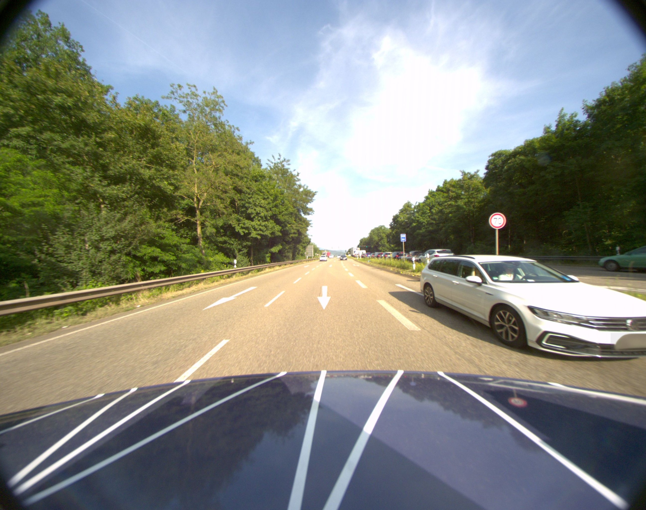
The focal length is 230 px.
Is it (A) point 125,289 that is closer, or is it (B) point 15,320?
(B) point 15,320

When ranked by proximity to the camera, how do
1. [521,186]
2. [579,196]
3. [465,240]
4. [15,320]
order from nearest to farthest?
[15,320], [579,196], [521,186], [465,240]

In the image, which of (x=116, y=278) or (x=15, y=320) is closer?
(x=15, y=320)

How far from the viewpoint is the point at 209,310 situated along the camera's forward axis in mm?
7197

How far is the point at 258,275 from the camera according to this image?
19.5m

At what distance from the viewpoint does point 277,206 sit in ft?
91.8

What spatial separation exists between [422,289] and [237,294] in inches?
298

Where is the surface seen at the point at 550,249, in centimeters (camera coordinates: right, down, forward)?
(2310, -81, 2315)

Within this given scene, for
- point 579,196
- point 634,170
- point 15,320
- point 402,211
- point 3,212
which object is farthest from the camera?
point 402,211

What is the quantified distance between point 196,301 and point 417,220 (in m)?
52.3

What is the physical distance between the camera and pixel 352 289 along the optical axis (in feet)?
35.1

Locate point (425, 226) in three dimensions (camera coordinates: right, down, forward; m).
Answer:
(22.41, -6.77, 50.01)

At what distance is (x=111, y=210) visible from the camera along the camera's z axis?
912cm

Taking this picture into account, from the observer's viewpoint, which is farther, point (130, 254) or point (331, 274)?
point (331, 274)

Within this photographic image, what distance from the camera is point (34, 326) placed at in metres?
5.37

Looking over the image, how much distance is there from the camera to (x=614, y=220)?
16.1 m

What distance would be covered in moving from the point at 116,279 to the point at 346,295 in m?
9.33

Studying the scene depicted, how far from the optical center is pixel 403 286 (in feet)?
37.5

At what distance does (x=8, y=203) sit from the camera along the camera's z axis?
10.6 meters

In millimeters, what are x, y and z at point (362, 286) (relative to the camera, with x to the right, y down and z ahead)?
(1912, 1477, 11383)

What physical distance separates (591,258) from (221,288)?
25632 mm

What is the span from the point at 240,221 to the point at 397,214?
56.9 metres

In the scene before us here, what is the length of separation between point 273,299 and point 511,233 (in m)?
41.7
